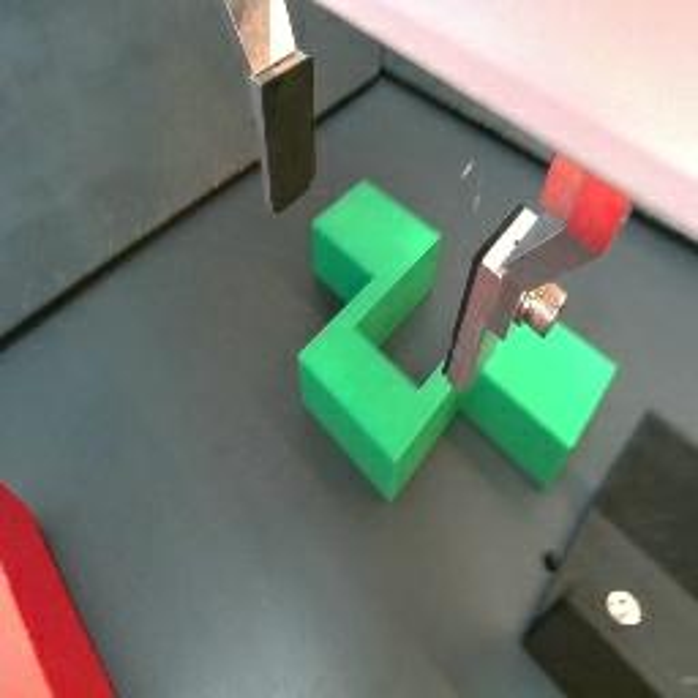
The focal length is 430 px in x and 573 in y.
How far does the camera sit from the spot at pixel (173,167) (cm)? 28.7 cm
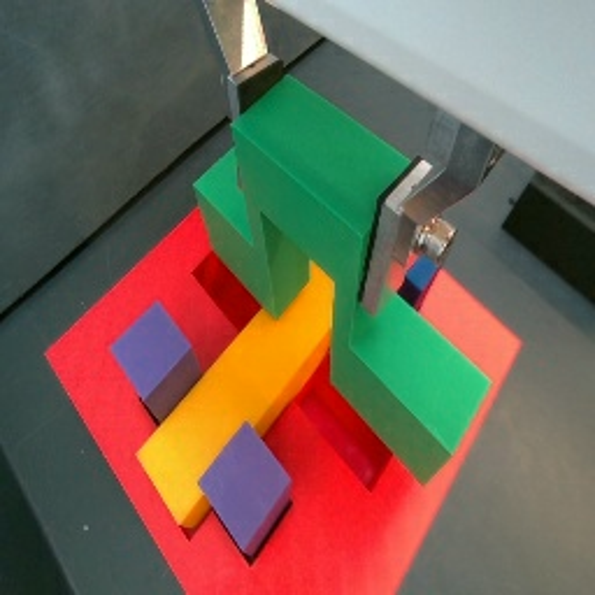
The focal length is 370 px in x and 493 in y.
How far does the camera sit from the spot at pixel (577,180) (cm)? 5.8 cm
